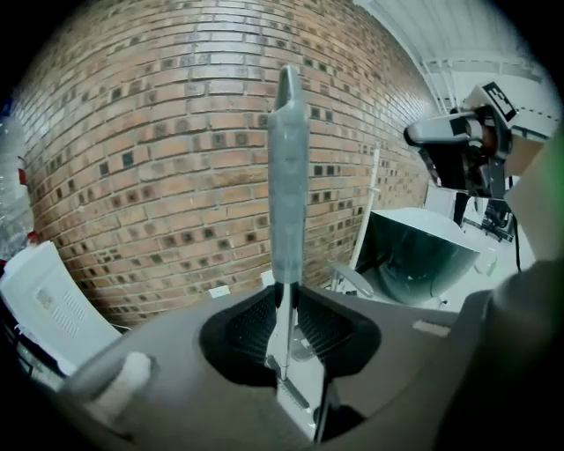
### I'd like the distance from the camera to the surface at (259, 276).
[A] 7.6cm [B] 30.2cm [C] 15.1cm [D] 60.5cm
D

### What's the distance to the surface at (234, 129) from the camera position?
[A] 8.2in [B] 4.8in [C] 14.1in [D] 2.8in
C

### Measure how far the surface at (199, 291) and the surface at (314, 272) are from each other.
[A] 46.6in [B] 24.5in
B

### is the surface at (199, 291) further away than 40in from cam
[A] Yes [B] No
B

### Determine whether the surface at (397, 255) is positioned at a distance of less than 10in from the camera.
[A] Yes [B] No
B

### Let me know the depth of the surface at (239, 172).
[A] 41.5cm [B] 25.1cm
A

